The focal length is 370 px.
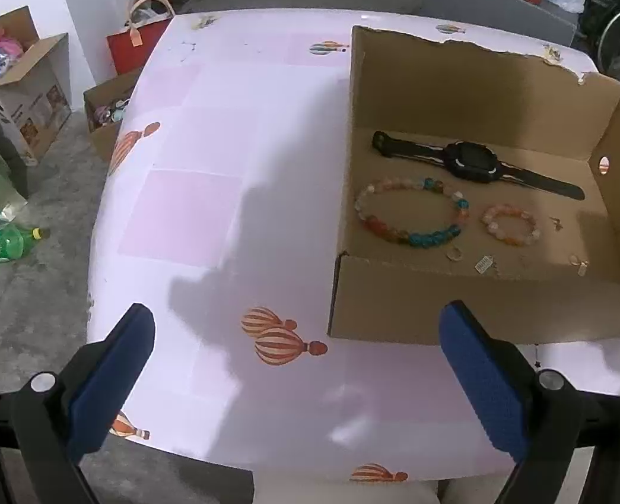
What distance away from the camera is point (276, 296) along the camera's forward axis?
258 mm

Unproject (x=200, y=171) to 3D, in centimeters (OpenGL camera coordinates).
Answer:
(-10.0, 7.2, -31.8)

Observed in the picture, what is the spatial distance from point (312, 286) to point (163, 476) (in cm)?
58.6

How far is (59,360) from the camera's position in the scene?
2.138 ft

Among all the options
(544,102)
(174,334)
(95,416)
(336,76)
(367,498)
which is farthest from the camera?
(336,76)

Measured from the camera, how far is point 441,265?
26.7 cm

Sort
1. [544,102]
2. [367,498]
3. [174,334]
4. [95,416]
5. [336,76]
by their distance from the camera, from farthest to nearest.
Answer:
[336,76] → [544,102] → [174,334] → [367,498] → [95,416]

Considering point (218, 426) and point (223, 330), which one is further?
point (223, 330)

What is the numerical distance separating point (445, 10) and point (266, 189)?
1.15 m

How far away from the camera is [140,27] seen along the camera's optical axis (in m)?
0.96

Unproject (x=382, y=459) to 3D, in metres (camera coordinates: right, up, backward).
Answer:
(0.047, -0.135, -0.206)

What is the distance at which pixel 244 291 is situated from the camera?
0.26 metres

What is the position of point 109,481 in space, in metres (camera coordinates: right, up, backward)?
(-0.390, -0.479, -0.546)

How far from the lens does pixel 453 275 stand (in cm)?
14.4

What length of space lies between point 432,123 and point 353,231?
0.466 ft

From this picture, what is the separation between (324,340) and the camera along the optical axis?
242 millimetres

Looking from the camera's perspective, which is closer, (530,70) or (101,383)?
(101,383)

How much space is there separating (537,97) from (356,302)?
27.3 cm

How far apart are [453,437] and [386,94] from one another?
0.28 metres

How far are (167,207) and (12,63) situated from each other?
1.01 m

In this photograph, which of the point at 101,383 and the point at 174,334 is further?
the point at 174,334

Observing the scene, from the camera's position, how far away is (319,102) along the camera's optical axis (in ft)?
1.21

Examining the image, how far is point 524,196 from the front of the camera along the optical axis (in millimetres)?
299
